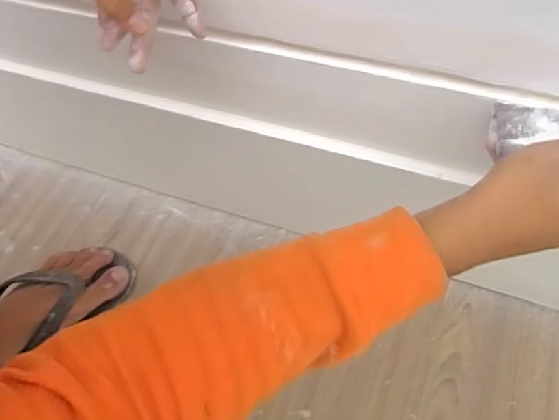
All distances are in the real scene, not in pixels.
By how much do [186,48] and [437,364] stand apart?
41.0 cm

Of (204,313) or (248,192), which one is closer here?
(204,313)

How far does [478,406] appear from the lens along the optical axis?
556 mm

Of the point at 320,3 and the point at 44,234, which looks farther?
the point at 44,234

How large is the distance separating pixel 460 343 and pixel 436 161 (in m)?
0.218

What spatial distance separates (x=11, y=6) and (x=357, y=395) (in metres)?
0.541

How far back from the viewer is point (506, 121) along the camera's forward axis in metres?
0.383

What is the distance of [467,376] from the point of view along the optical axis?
0.571 meters

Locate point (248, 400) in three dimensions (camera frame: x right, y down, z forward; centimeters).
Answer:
(-1.7, 10.5, 31.3)

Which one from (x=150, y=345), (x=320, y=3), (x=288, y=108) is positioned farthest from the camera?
(x=288, y=108)

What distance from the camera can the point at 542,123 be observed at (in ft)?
1.239

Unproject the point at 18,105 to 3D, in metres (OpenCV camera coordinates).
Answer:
(-0.444, -0.180, 0.908)

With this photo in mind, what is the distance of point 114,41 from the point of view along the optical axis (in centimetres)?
40.7

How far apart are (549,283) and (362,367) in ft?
0.723

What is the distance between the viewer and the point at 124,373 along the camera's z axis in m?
0.307

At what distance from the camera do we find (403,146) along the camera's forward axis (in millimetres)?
492

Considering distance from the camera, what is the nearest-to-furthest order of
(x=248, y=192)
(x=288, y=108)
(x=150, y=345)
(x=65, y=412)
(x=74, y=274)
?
(x=65, y=412) < (x=150, y=345) < (x=288, y=108) < (x=74, y=274) < (x=248, y=192)

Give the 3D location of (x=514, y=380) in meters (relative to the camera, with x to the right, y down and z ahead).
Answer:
(0.240, 0.171, 0.566)

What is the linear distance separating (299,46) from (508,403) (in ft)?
1.336

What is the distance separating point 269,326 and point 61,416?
0.373 ft

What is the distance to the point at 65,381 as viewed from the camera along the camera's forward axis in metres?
0.294

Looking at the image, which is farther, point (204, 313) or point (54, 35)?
point (54, 35)

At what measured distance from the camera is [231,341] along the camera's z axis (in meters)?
0.309
